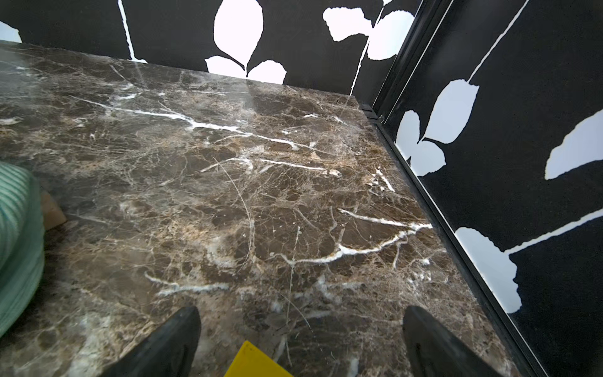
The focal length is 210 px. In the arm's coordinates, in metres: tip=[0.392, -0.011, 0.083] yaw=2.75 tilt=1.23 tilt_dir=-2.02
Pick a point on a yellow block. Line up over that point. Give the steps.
Yellow block: at (252, 364)
Going straight down, the gripper lands at: (280, 346)
Offset right in the image ~ -0.018 m
Offset up in the image ~ -0.011 m
Image right, in the arm's axes = (cos(yaw), sin(yaw)) = (cos(2.75), sin(2.75)) = (-0.924, 0.382)
Image up, in the arm's axes = (-sin(yaw), cos(yaw)) = (-0.382, -0.924)
Move = offset right * image right + offset up * image up = -0.018 * (-0.924, 0.382) + (-0.011) * (-0.382, -0.924) = (0.021, 0.003) m
New position = tip + move = (0.392, -0.011) + (0.021, 0.003) = (0.413, -0.008) m
Length of the move = sqrt(0.021**2 + 0.003**2) = 0.021 m
Lined up before the move (within 0.02 m)? 0.021 >= 0.02, so no
